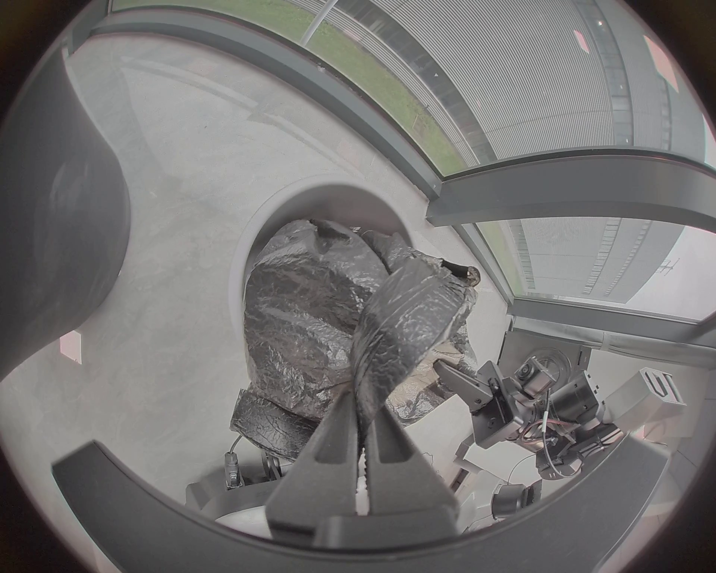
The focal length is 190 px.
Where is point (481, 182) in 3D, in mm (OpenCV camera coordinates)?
(377, -320, 481)

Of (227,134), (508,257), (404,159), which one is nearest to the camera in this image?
(227,134)

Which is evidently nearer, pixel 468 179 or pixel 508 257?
pixel 468 179

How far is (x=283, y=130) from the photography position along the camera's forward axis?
0.33 m

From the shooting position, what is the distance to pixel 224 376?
318mm

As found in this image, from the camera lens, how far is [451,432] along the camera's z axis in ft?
3.81

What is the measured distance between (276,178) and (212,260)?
0.673 feet

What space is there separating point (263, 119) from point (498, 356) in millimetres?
2230

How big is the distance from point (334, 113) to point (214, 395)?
70.9cm

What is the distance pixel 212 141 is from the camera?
0.847 feet

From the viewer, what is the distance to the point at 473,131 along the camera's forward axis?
38.8 centimetres

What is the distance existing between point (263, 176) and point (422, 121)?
17.69 inches

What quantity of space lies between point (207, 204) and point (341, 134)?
0.36 m

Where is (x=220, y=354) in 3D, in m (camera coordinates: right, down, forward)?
(-0.263, 0.128, 0.313)

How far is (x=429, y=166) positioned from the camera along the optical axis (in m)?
0.56

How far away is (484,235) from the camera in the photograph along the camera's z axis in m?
0.83

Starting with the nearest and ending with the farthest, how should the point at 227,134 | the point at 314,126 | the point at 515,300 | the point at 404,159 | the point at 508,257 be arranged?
the point at 227,134
the point at 314,126
the point at 404,159
the point at 508,257
the point at 515,300

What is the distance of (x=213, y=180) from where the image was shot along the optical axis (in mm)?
276

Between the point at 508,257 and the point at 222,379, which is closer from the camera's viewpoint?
the point at 222,379

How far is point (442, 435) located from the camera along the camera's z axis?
42.06 inches

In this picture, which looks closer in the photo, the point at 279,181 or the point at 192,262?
the point at 192,262

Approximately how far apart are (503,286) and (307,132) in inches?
57.29

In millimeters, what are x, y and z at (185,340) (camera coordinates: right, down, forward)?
(-313, 96, 273)
